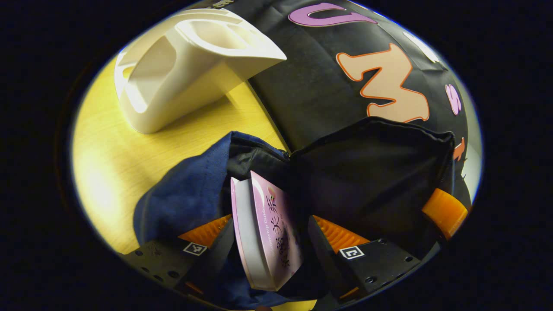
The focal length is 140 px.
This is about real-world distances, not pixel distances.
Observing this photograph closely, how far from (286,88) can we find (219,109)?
257mm

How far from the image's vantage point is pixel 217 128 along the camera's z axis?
25.1cm

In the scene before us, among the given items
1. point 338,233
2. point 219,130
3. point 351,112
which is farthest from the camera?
point 351,112

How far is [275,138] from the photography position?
0.479 m

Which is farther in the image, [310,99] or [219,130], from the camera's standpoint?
[310,99]

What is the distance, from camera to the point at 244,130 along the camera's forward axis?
341 millimetres

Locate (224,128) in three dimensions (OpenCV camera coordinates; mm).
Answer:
(-109, -69, 273)

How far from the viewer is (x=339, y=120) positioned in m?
0.390

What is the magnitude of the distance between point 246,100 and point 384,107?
43.5cm

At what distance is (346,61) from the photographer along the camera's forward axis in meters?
0.273

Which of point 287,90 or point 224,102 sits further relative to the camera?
point 287,90

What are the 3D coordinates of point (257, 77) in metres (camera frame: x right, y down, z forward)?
(-0.069, -0.335, 0.428)

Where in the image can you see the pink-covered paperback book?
(269,236)

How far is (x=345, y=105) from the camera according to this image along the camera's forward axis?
0.362 metres

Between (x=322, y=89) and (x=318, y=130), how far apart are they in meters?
0.154

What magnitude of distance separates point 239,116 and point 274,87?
0.204 meters

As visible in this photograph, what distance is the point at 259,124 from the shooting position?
418mm

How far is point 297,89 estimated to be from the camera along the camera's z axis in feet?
1.308

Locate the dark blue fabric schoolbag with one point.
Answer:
[185,194]
